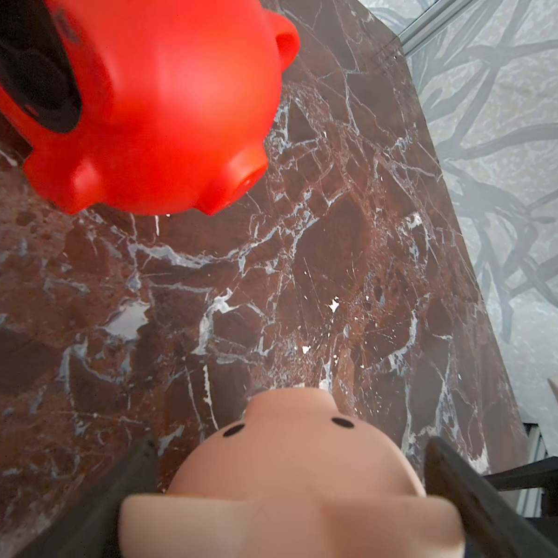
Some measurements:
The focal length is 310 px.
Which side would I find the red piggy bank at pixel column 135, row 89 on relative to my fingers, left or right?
Left.
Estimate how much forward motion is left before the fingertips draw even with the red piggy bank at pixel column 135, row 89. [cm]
3.4 centimeters.
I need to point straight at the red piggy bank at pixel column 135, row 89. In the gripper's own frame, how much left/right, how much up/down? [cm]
Left 4.1 centimeters / up 9.2 centimeters.
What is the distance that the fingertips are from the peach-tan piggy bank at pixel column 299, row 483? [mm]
17 millimeters.
